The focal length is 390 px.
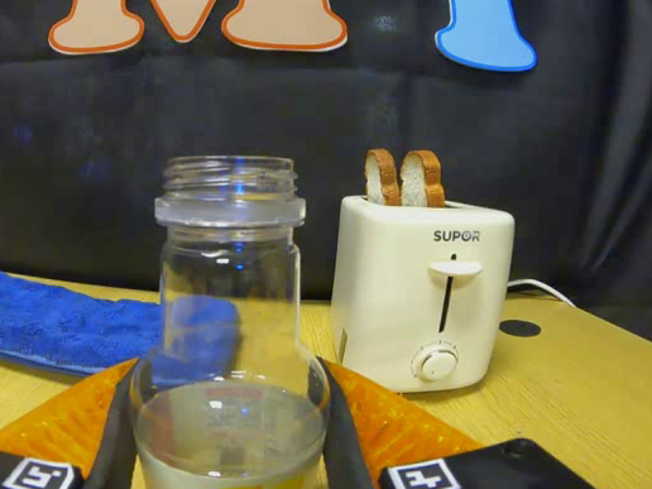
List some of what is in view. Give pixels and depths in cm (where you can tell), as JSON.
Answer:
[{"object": "white toaster", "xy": [425, 295], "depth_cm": 28.5}, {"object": "clear water bottle", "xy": [229, 440]}]

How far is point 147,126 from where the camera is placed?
0.403 meters

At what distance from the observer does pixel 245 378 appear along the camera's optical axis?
101 millimetres

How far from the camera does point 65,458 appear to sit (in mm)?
64

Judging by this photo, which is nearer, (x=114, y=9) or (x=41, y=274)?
(x=114, y=9)

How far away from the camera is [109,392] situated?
0.104 meters

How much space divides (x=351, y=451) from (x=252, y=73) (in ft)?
1.429

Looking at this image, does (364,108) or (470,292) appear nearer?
(470,292)

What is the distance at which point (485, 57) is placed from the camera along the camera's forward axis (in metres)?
0.443

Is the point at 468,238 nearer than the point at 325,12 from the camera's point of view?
Yes

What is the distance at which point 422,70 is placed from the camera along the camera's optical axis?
17.26 inches

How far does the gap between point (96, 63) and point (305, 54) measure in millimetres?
259

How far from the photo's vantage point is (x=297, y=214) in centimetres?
10.3

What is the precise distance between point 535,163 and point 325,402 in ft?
1.838

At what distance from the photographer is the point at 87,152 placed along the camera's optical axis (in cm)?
39.8

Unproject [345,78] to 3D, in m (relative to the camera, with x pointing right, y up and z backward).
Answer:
(0.033, 0.224, -0.425)

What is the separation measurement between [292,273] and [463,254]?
0.678 feet

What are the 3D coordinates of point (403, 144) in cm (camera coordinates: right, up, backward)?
(10.5, 14.1, -47.0)
